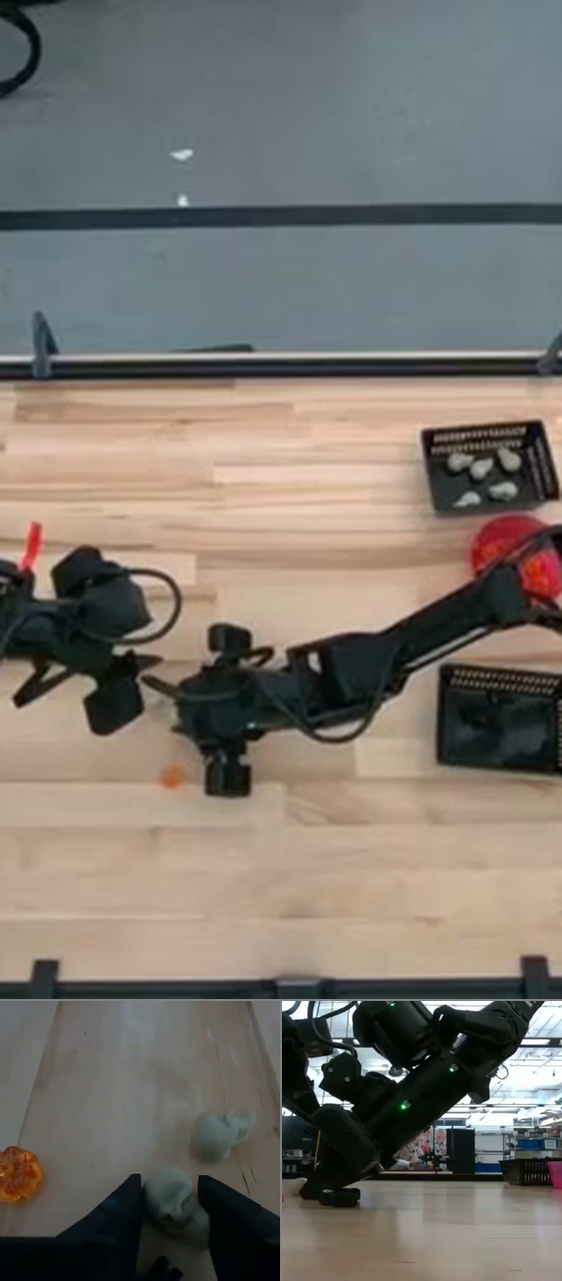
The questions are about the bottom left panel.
The breadth of the free pale cream skull located at (222, 1134) is about 1.0 in.
From the viewpoint of this photo, the orange pumpkin located at (11, 1174) is 3.8 in away.
